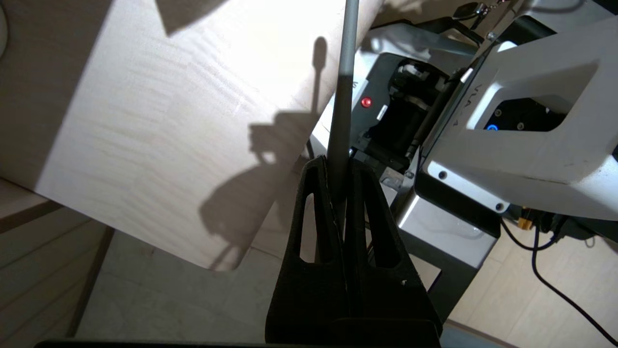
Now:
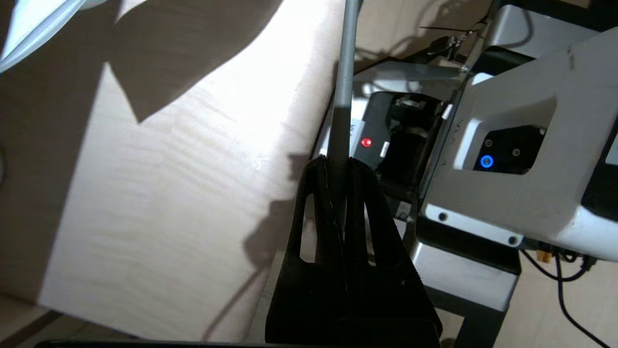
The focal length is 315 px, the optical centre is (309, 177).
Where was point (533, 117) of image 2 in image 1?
[561, 84]
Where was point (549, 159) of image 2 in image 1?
[581, 117]
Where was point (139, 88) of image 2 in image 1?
out of view
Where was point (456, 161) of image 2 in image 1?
[469, 122]
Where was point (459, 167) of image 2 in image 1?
[472, 128]
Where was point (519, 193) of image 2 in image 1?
[542, 147]
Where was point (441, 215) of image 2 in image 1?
[441, 174]
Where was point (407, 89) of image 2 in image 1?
[415, 55]
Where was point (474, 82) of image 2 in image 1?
[500, 49]
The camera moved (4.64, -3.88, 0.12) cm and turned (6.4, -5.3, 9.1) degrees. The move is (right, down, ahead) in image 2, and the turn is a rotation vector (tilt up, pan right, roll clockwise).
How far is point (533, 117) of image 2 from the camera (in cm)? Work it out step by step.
Same point in image 1: (561, 84)
Lens distortion: small
Without the rotation = (561, 84) rotated by (-6.4, 5.3, -9.1) degrees = (586, 73)
Disparity in x = 586 - 533 = 53 px
Pixels from centre = 586 - 309 = 277 px
Depth = (focal length * move right - pixels from centre * move ahead) / disparity = (315 * 4.64 - 277 * 0.12) / 53 = (1461.6 - 33.24) / 53 = 1428.36 / 53 = 27.0 cm
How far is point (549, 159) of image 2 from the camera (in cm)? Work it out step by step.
Same point in image 1: (581, 117)
Lens distortion: small
Without the rotation = (581, 117) rotated by (-6.4, 5.3, -9.1) degrees = (617, 102)
Disparity in x = 617 - 549 = 68 px
Pixels from centre = 617 - 309 = 308 px
Depth = (focal length * move right - pixels from centre * move ahead) / disparity = (315 * 4.64 - 308 * 0.12) / 68 = (1461.6 - 36.96) / 68 = 1424.64 / 68 = 21.0 cm
